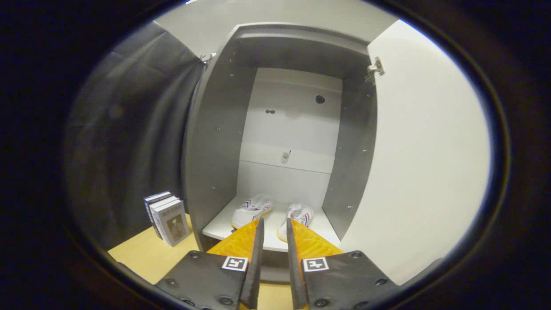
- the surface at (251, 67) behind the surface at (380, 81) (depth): 231 millimetres.
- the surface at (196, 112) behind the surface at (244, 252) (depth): 156 millimetres.
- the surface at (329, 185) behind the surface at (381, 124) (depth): 262 millimetres.
